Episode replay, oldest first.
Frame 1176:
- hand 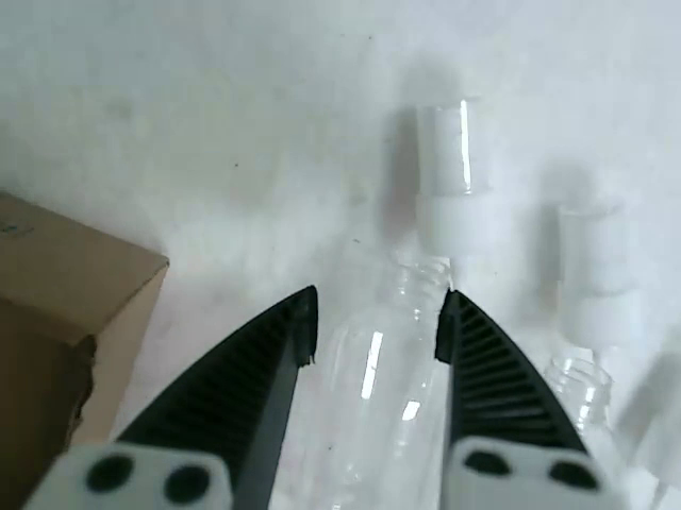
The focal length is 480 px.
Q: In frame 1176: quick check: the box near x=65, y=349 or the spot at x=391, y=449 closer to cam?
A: the box near x=65, y=349
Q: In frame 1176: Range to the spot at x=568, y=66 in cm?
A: 14.3 centimeters
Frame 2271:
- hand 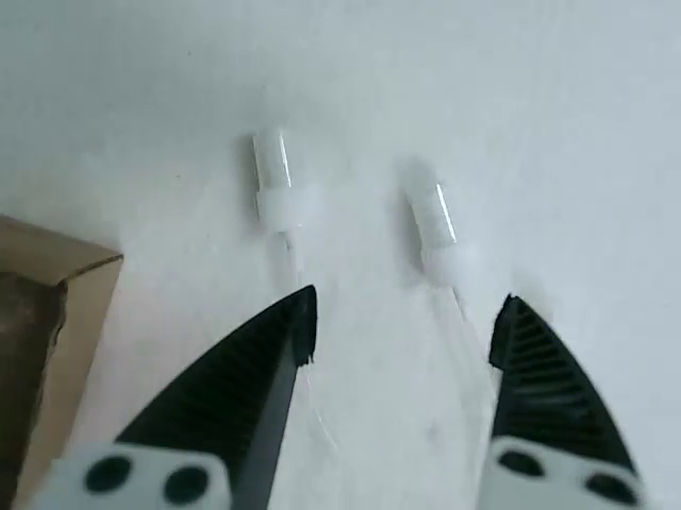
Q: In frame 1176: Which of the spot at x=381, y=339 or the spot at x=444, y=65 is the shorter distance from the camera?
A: the spot at x=444, y=65
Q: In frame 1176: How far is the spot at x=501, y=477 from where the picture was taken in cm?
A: 7.3 centimeters
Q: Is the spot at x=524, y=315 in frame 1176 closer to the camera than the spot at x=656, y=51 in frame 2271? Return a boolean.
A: true
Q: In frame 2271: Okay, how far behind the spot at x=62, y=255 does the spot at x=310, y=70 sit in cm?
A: 3.5 centimeters
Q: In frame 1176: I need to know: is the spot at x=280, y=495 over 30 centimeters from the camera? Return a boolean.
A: false
